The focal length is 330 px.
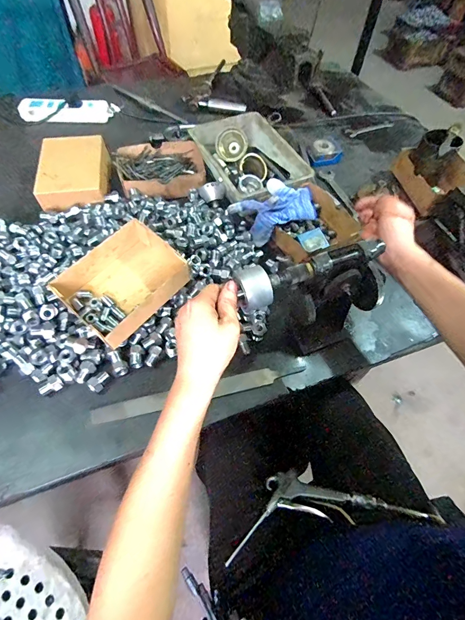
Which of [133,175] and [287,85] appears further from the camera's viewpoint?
[287,85]

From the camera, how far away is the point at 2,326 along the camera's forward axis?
0.48 m

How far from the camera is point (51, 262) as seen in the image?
1.805 feet

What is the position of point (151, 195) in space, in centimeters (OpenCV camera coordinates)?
(-16.1, -22.6, 65.6)

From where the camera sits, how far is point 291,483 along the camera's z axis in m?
0.54

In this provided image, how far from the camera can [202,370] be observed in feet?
1.04

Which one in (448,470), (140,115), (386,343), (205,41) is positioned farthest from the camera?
(205,41)

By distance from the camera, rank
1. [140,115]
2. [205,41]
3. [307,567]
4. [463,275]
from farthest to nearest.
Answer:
[205,41], [140,115], [463,275], [307,567]

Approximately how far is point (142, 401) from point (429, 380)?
3.349 ft

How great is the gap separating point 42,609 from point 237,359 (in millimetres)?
368

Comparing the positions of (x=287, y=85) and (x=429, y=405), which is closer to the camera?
(x=287, y=85)

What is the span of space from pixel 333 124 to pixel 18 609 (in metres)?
1.13

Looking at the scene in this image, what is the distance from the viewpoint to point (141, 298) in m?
0.49

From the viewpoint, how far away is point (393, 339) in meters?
0.54

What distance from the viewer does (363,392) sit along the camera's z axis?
114.1 centimetres

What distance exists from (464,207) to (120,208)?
2.014 ft

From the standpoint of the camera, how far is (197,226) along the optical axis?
582 millimetres

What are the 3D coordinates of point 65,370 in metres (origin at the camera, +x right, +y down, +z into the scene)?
(-0.230, 0.084, 0.456)

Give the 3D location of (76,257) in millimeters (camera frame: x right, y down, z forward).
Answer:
(-266, -89, 563)

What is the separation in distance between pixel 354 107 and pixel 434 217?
1.615ft

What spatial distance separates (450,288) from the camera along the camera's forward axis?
0.41m

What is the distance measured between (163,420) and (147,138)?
2.315 ft

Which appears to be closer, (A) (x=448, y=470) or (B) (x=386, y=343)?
(B) (x=386, y=343)
